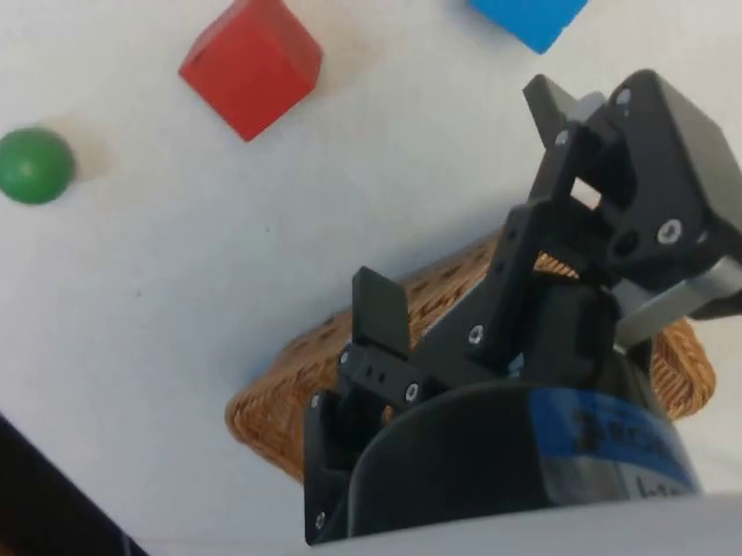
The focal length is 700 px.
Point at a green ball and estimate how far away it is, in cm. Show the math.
Pixel: (35, 166)
Edge pixels: (38, 125), (38, 204)
Size in pixels = 204 − 125 = 79 px
Physical size ≈ 4.6 cm
Depth = focal length × physical size / size in pixels = 700 × 4.6 / 79 = 40.8 cm
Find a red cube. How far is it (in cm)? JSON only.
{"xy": [252, 64], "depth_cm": 34.5}
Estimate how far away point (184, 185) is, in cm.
44.8
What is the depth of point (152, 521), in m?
0.69
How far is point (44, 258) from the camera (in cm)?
48.9
